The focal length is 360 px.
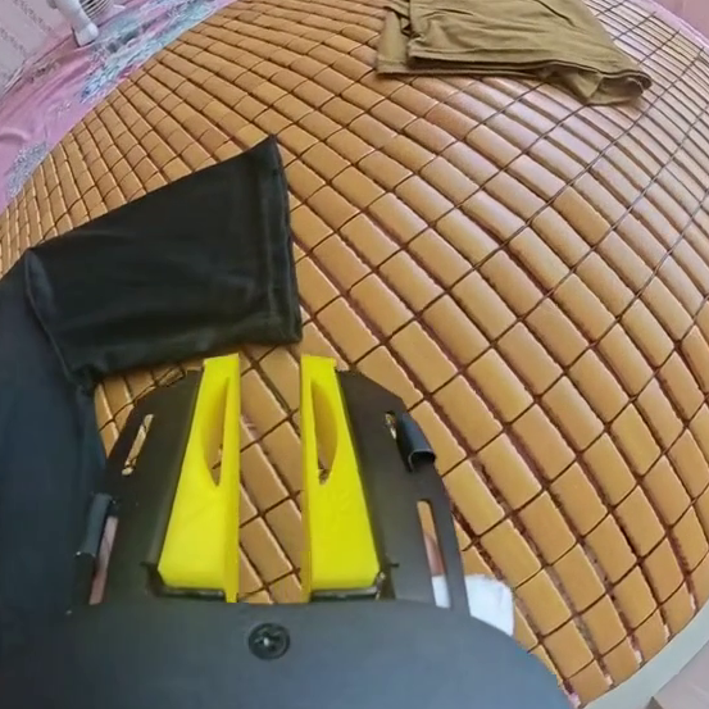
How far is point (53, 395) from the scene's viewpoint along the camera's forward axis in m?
0.250

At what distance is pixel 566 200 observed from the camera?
0.214 meters

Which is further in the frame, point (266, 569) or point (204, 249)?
point (204, 249)

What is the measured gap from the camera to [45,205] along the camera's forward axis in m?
0.334

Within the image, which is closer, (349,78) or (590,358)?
(590,358)

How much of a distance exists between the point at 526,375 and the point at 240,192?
0.241 metres

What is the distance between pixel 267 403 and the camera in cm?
22.1

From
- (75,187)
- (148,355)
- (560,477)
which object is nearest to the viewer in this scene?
(560,477)

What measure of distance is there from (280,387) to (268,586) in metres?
0.129

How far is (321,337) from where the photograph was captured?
224 millimetres

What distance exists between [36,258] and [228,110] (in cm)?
27.0

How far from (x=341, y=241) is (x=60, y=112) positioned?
0.650m

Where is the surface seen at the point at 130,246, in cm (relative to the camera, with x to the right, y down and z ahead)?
(-19.6, -9.9, 26.9)

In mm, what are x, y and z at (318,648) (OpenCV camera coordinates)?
(-3, 43, 42)

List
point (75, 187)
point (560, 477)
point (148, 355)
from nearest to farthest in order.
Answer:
point (560, 477) < point (148, 355) < point (75, 187)

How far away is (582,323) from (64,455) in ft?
1.310

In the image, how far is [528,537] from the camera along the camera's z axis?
6.98 inches

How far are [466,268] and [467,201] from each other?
0.050 meters

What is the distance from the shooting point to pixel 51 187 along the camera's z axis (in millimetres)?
342

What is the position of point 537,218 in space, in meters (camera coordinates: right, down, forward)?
(0.123, -0.087, 0.215)

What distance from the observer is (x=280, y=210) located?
0.810 ft

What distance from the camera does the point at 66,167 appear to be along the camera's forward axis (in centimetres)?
34.6
